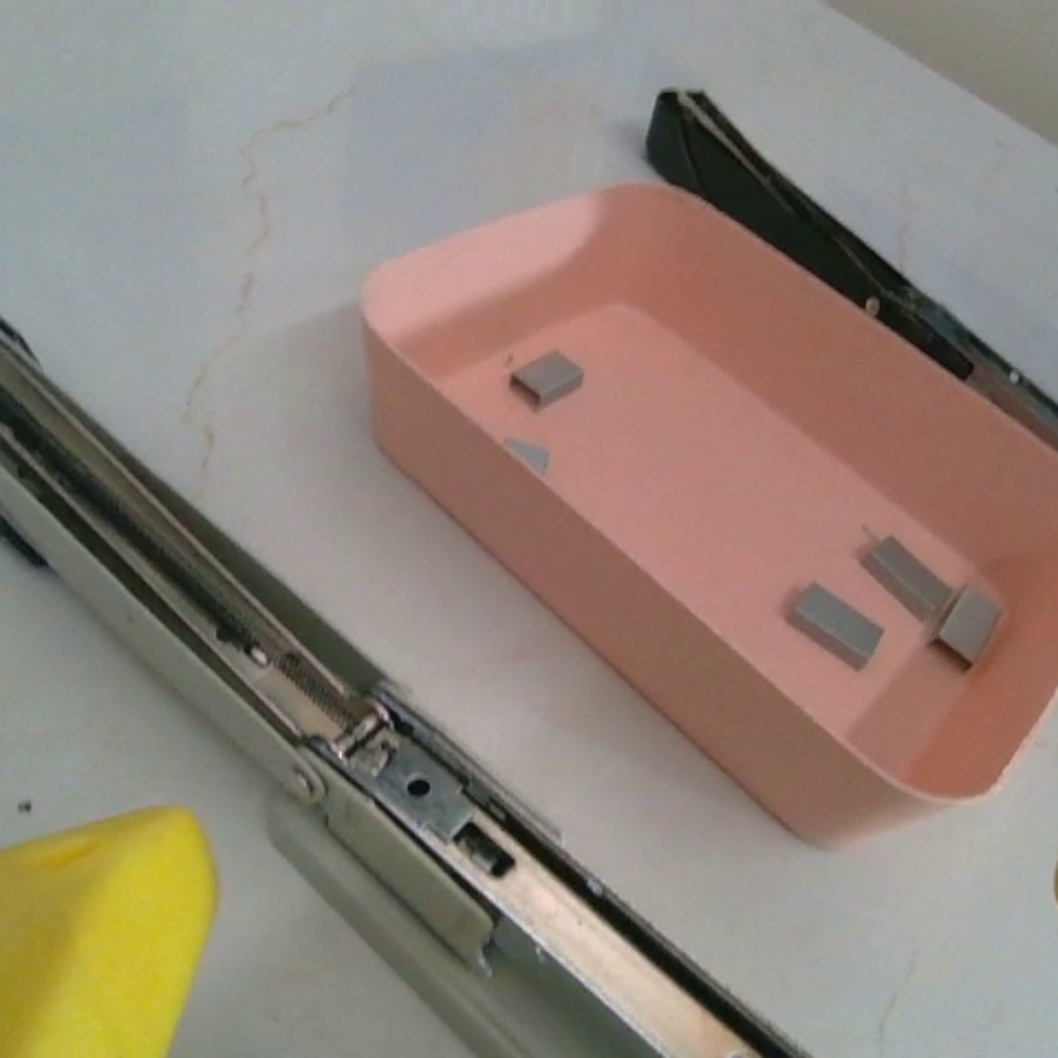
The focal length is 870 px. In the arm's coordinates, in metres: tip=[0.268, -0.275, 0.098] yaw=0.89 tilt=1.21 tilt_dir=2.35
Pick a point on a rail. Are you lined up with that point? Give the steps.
Rail: at (159, 583)
Where the gripper would land if lowered straight down: (513, 1017)
Offset right in the image ≈ -0.076 m
Offset up in the image ≈ 0.065 m
Image right, in the arm's axes = (cos(yaw), sin(yaw)) = (cos(0.89), sin(0.89)) = (0.629, 0.777)
Image up, in the arm's axes = (-sin(yaw), cos(yaw)) = (-0.777, 0.629)
Move = offset right × image right + offset up × image up = -0.076 × (0.629, 0.777) + 0.065 × (-0.777, 0.629) = (-0.098, -0.018) m
New position = tip + move = (0.268, -0.275) + (-0.098, -0.018) = (0.170, -0.293) m
Distance to move = √((-0.098)² + (-0.018)²) = 0.100 m
Lined up (within 0.02 m)? 0.100 ≥ 0.02, so no
